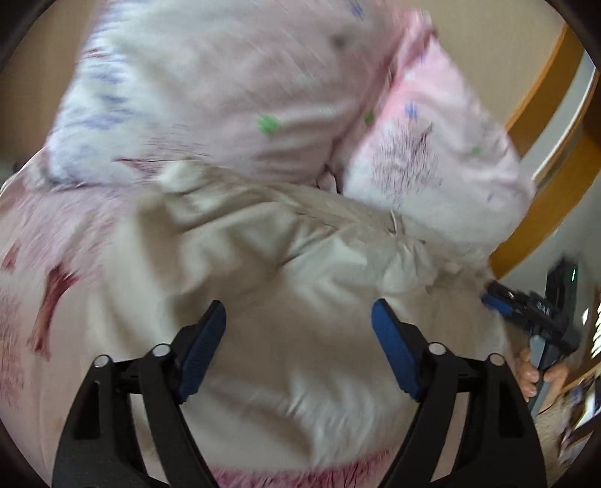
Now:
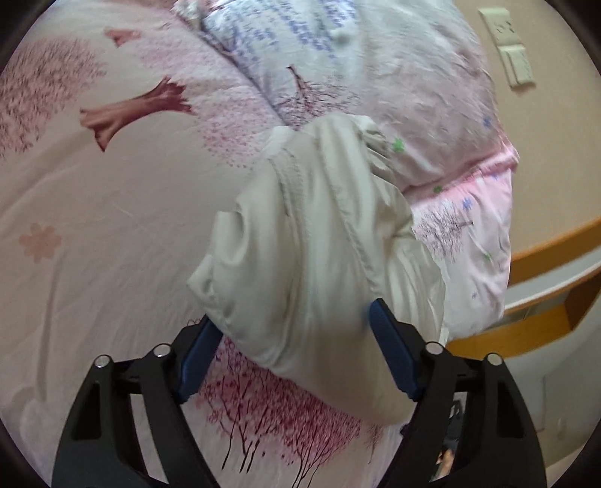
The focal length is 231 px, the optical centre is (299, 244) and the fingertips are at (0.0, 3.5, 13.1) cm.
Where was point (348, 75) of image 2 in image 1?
[158, 116]
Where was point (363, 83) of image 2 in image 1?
[176, 107]
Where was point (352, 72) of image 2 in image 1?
[159, 109]
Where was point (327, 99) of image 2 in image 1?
[162, 154]
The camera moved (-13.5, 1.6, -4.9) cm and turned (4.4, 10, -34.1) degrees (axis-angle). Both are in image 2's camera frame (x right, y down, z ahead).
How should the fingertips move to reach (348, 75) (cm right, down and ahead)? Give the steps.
Same point in image 1: (158, 116)
Lens distortion: too large to triangulate
Depth by eye: about 21.7 cm
Right of the camera: about 5.8 cm
Down from the camera: about -20.3 cm
Offset = (right, down, depth) - fingertips = (5.8, -20.3, 21.7) - (0.0, 3.5, 13.1) = (5.8, -23.8, 8.6) cm
Would the fingertips close on that exact spot? no
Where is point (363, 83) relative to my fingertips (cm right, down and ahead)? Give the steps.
Same point in image 1: (176, 107)
Lens distortion: too large to triangulate
Depth by eye: about 22.3 cm
Right of the camera: about 7.7 cm
Down from the camera: about -19.8 cm
Offset = (right, down, depth) - fingertips = (7.7, -19.8, 22.3) - (0.0, 3.5, 13.1) = (7.7, -23.3, 9.2) cm
Would the fingertips close on that exact spot? no
